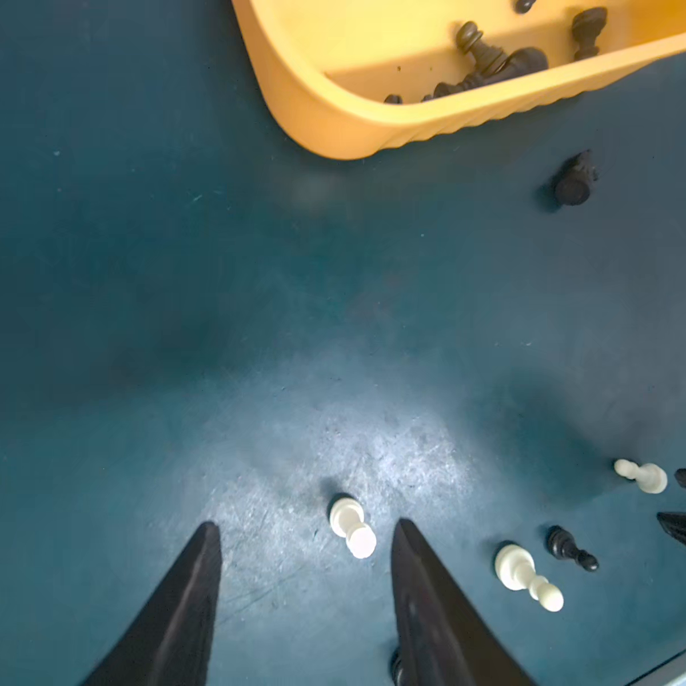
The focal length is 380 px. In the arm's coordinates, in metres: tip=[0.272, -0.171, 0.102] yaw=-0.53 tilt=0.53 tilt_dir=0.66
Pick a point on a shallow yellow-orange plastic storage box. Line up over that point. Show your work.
Shallow yellow-orange plastic storage box: pixel (337, 53)
Spot straight below the gripper: (265, 450)
Offset right in the picture ≈ 0.035 m
Offset up in the picture ≈ 0.181 m
Picture right, in the arm's axes = (cos(yaw), sin(yaw)) = (cos(-0.53), sin(-0.53)) = (0.863, -0.506)
Picture up, in the arm's axes = (-sin(yaw), cos(yaw)) = (0.506, 0.863)
Move = offset right × picture right + offset up × picture up = 0.035 × (0.863, -0.506) + 0.181 × (0.506, 0.863) = (0.122, 0.138) m
New position = tip + move = (0.272, -0.171) + (0.122, 0.138) = (0.394, -0.033) m
Length of the move = √(0.122² + 0.138²) = 0.184 m
Already lined up (within 0.02 m)? 0.184 ≥ 0.02, so no
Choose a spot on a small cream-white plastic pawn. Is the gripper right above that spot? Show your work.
Small cream-white plastic pawn: pixel (345, 515)
Spot straight below the gripper: (265, 450)
Offset right in the picture ≈ 0.038 m
Offset up in the picture ≈ -0.030 m
Picture right, in the arm's axes = (cos(yaw), sin(yaw)) = (cos(-0.53), sin(-0.53)) = (0.863, -0.506)
Picture up, in the arm's axes = (-sin(yaw), cos(yaw)) = (0.506, 0.863)
Move = offset right × picture right + offset up × picture up = 0.038 × (0.863, -0.506) + (-0.030) × (0.506, 0.863) = (0.018, -0.045) m
New position = tip + move = (0.272, -0.171) + (0.018, -0.045) = (0.290, -0.216) m
Length of the move = √(0.018² + (-0.045)²) = 0.048 m
Lined up (within 0.02 m)? 0.048 ≥ 0.02, so no
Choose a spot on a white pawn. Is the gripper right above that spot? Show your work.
White pawn: pixel (513, 563)
Spot straight below the gripper: (265, 450)
Offset right in the picture ≈ 0.132 m
Offset up in the picture ≈ -0.064 m
Picture right, in the arm's axes = (cos(yaw), sin(yaw)) = (cos(-0.53), sin(-0.53)) = (0.863, -0.506)
Picture up, in the arm's axes = (-sin(yaw), cos(yaw)) = (0.506, 0.863)
Move = offset right × picture right + offset up × picture up = 0.132 × (0.863, -0.506) + (-0.064) × (0.506, 0.863) = (0.082, -0.122) m
New position = tip + move = (0.272, -0.171) + (0.082, -0.122) = (0.354, -0.293) m
Length of the move = √(0.082² + (-0.122)²) = 0.147 m
Lined up (within 0.02 m)? 0.147 ≥ 0.02, so no
